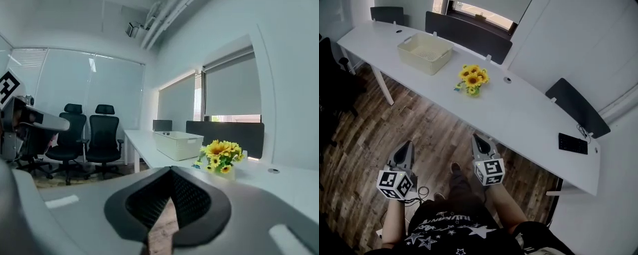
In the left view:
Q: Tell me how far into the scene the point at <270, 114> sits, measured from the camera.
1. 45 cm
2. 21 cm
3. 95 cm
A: 1.
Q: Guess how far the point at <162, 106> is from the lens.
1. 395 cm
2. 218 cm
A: 2.
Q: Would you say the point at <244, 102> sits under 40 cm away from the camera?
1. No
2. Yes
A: 1.
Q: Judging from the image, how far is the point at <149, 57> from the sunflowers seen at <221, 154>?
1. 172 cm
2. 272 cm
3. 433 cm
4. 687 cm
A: 2.
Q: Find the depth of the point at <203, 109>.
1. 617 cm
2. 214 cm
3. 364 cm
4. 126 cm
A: 4.
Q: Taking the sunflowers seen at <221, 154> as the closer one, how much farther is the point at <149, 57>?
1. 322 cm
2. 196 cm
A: 2.
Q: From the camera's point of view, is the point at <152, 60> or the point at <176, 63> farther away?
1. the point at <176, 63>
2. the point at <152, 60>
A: 2.
